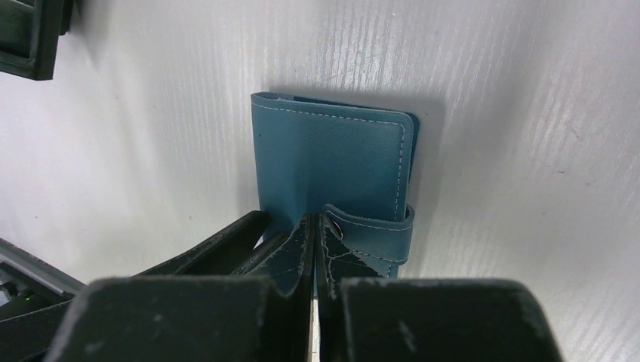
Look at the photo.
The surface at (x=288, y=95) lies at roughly 5.9 inches from the camera.
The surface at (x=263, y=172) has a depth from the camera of 6.2 inches.
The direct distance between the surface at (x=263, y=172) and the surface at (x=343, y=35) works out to 2.8 inches.
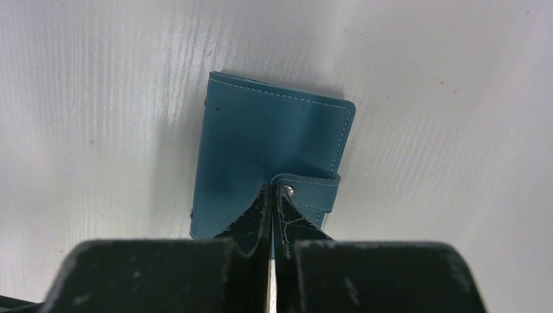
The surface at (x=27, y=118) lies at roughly 6.7 inches from the camera.
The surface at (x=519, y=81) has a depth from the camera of 5.9 inches.
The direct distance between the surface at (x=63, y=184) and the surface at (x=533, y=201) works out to 11.8 inches.
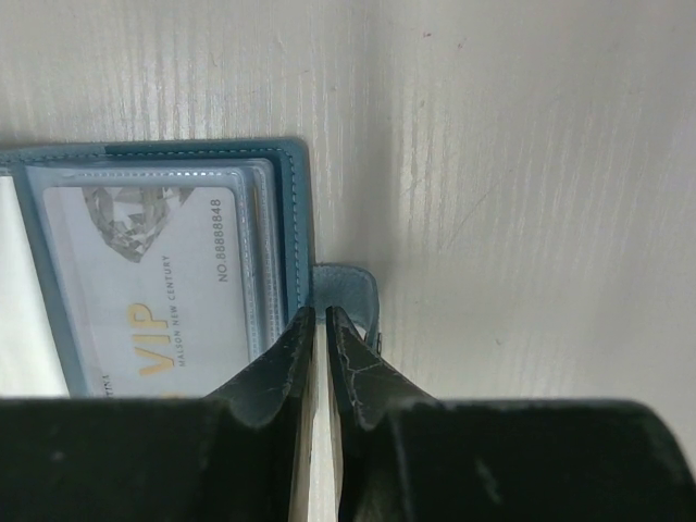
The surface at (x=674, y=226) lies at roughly 6.0 inches from the camera.
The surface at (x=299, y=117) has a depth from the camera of 5.3 inches.
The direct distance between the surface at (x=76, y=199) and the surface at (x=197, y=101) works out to 1.7 inches.
